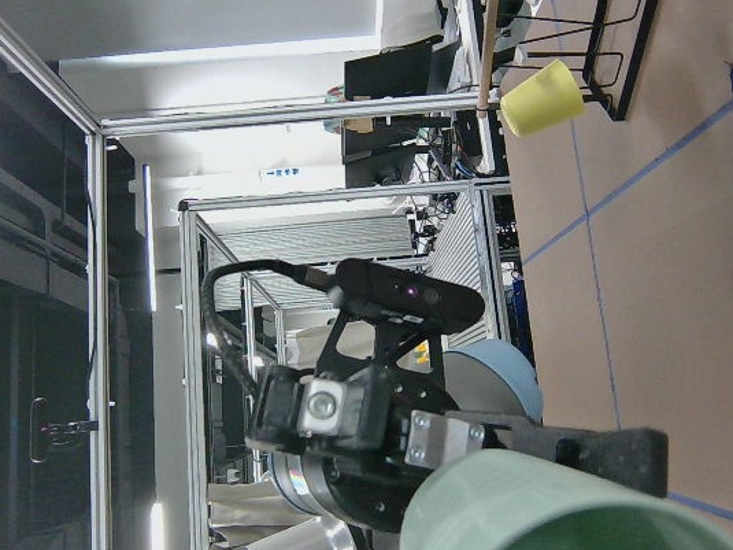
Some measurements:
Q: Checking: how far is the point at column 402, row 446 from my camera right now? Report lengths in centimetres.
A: ~23 centimetres.
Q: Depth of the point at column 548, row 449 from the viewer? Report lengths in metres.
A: ~0.18 metres.
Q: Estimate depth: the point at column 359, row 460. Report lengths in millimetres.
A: ~230 millimetres.
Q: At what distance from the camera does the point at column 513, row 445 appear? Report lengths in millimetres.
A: ~205 millimetres.
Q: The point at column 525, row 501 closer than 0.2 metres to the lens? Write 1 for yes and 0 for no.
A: 1
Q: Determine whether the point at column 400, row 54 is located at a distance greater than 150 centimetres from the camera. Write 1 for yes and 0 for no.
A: 1
